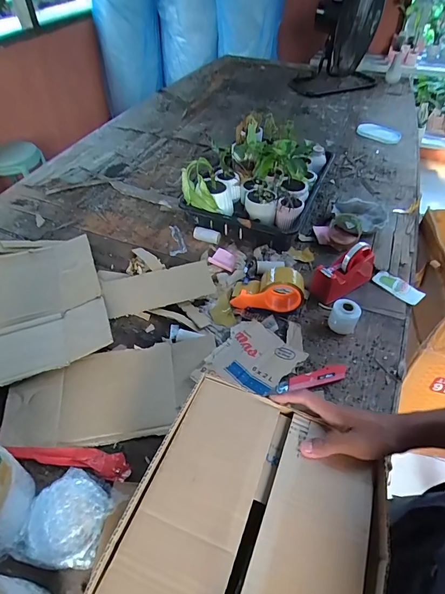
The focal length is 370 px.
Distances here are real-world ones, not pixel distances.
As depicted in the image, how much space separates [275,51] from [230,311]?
2147mm

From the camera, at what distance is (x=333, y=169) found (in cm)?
131.3

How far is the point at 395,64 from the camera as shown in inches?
83.21

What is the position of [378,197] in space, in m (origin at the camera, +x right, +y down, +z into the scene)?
(0.499, -0.316, 1.189)

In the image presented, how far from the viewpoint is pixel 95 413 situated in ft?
2.203

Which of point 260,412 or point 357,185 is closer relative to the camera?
point 260,412

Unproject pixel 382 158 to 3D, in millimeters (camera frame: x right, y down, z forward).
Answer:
(580, -501, 1354)

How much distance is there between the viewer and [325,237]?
39.87 inches

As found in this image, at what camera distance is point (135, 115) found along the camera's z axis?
1.555 metres

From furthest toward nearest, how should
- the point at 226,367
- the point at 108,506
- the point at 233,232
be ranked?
1. the point at 233,232
2. the point at 226,367
3. the point at 108,506

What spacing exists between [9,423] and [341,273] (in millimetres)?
732

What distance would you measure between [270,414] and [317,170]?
37.59 inches

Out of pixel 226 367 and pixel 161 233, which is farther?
pixel 161 233

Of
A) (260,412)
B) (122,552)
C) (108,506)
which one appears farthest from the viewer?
(108,506)

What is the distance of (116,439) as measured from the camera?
2.103ft

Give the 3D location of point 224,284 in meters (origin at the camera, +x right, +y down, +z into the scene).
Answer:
(0.004, -0.029, 0.874)

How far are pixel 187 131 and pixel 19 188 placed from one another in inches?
26.31

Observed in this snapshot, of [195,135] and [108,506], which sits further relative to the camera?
[195,135]

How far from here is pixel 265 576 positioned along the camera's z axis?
36.8cm

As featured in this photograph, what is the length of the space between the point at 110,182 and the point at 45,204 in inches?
8.54

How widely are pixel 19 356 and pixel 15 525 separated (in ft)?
1.019

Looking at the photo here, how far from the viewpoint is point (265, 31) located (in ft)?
7.280

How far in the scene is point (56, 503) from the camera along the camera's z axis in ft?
1.802
